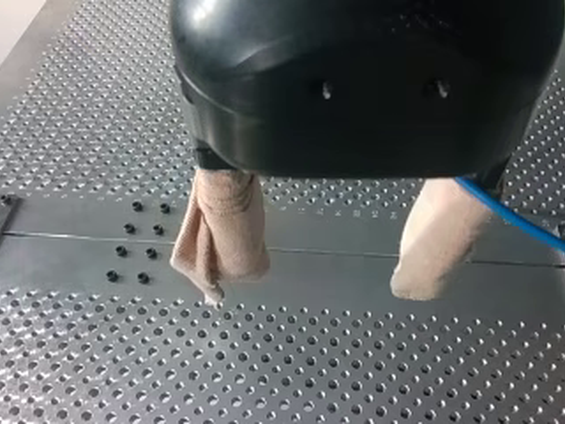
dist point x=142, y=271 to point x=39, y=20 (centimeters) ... 51.2
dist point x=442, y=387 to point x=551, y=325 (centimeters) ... 12.5
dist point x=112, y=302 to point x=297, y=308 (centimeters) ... 17.5
